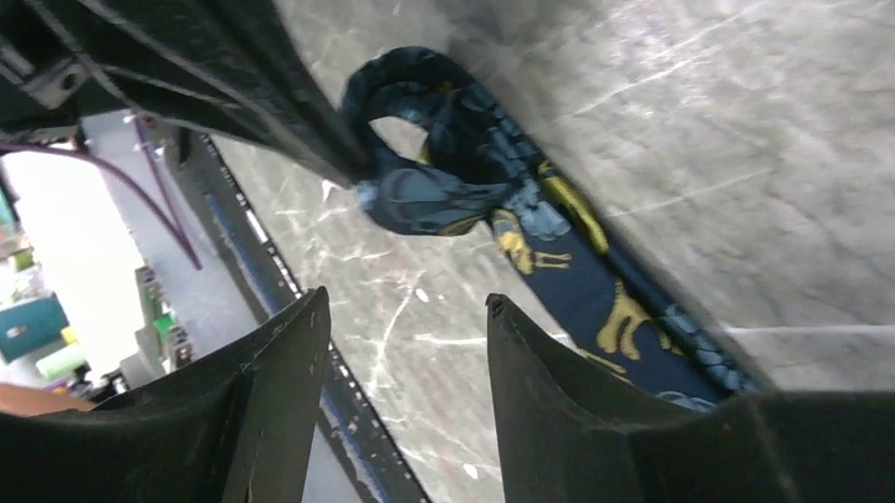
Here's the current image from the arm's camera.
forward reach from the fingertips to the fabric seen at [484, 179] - 5.3 cm
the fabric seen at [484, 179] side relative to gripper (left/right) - right
